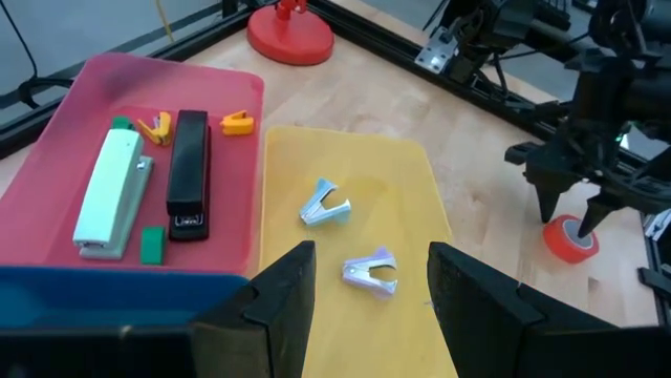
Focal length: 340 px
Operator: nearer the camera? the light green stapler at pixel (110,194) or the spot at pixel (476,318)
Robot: That's the spot at pixel (476,318).
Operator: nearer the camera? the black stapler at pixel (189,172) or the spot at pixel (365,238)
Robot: That's the black stapler at pixel (189,172).
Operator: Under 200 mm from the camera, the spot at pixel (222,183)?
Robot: no
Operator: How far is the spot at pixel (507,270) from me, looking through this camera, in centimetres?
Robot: The spot at pixel (507,270) sits about 40.7 cm away.
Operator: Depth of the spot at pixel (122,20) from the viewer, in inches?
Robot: That's 75.5 in.
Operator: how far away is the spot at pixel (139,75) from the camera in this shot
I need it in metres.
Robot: Roughly 0.387 m.
